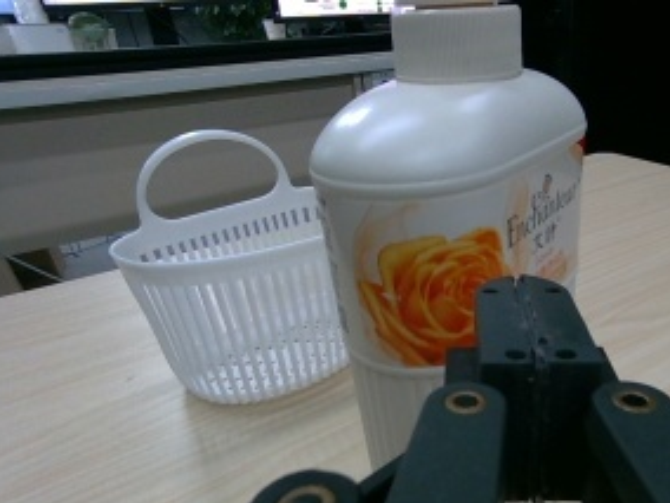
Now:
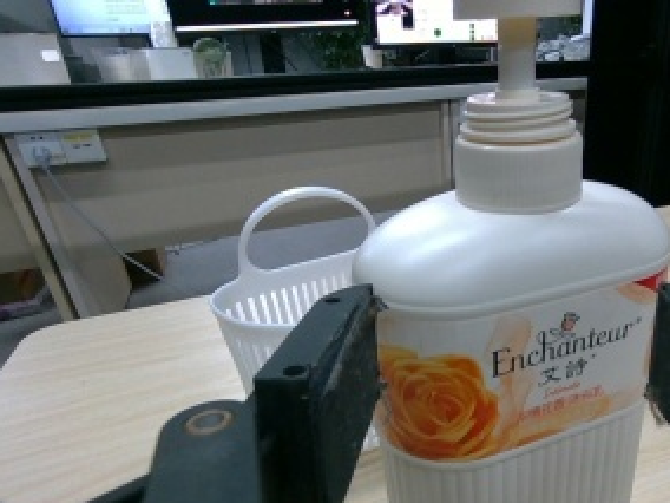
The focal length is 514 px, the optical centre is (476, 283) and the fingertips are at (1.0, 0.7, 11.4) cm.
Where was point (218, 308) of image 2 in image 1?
[120, 256]
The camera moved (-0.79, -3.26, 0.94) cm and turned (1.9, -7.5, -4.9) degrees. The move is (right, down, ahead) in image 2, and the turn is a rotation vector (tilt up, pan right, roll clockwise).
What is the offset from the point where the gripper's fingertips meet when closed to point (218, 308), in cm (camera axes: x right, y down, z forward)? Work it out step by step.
Match in image 1: (120, 256)
Lens distortion: small
Corrected for the turn = (120, 256) rotated by (-1.9, 7.5, 4.9) degrees = (215, 249)
Shift in y = 249 − 308 = -59 px
Pixels from centre = 249 − 283 = -34 px
Depth = (focal length × move down − pixels from centre × move ahead) ÷ shift = (514 × (-3.26) − (-34) × 0.94) ÷ (-59) = (-1675.64 − (-31.96)) ÷ (-59) = -1643.68 ÷ (-59) = 27.9 cm
Right of the camera ≈ -14.1 cm
Down from the camera ≈ 1.3 cm
Offset = (right, down, depth) − fingertips = (-14.1, 1.3, 27.9) − (1.0, 0.7, 11.4) = (-15.1, 0.6, 16.5) cm
Is that point where the fingertips would close? no
